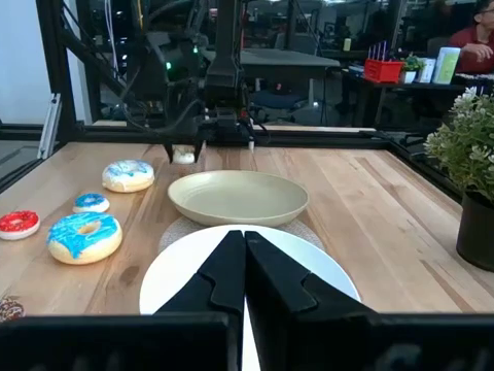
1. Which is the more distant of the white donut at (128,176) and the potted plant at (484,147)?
white donut
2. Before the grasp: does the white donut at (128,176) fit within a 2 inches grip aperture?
no
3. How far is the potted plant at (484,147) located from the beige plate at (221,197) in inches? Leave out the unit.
12.4
